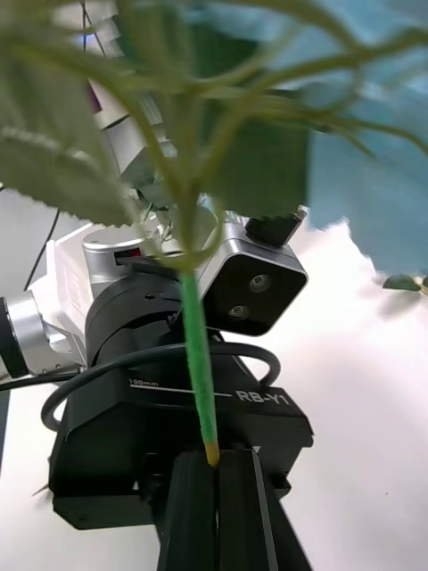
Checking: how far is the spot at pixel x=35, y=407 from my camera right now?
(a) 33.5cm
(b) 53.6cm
b

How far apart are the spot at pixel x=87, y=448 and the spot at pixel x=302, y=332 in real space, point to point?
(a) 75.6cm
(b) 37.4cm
b

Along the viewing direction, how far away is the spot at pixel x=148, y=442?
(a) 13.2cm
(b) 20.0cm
a

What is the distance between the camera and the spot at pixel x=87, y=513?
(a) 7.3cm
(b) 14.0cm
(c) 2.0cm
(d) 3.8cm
b

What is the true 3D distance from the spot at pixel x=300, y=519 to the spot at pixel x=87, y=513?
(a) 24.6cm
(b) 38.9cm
a

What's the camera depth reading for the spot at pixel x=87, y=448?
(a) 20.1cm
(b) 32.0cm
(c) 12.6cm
c

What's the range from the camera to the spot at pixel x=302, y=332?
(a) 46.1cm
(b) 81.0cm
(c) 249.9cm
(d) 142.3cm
a

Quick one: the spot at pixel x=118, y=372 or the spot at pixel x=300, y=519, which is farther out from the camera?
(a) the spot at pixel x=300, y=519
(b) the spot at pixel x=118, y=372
a

